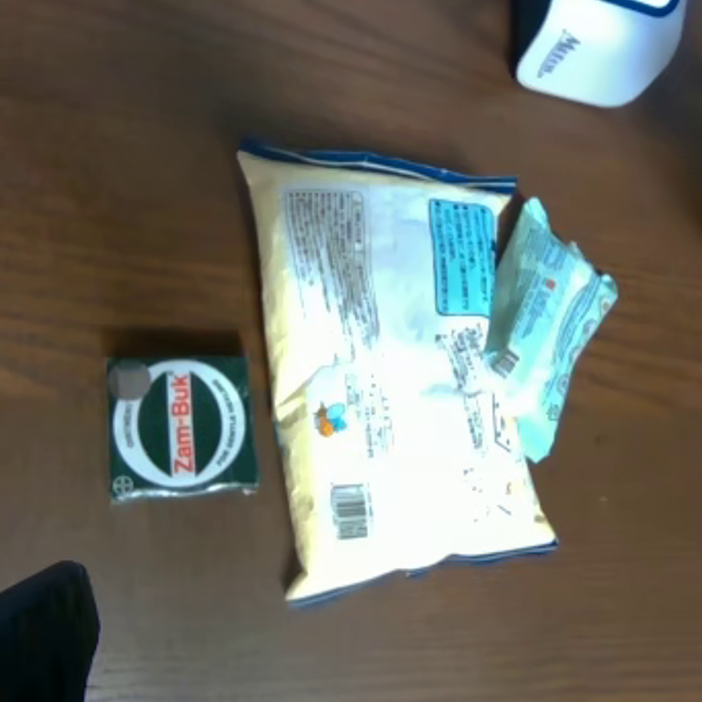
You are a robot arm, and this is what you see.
### If the robot shifts sideways to the camera's right, does it go away from or toward the white scanner?
toward

### Ignoring the half of the frame that the small green square Zam-Buk tin near (181,397) is missing from, which half remains to look at, left or right?
left

